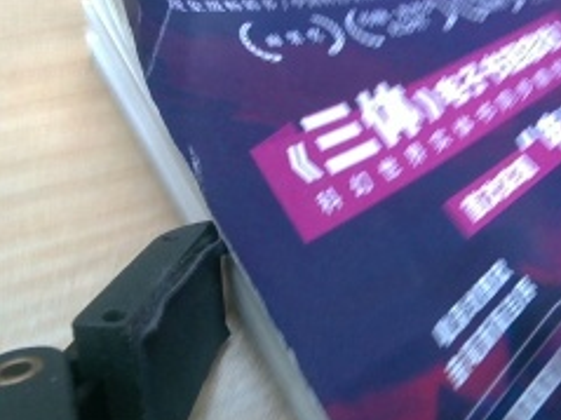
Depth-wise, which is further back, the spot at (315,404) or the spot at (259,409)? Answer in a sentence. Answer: Comparing the spot at (259,409) and the spot at (315,404), the more distant object is the spot at (259,409).
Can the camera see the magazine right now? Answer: yes
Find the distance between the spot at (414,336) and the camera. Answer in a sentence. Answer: In this image, the depth of the spot at (414,336) is roughly 85 millimeters.
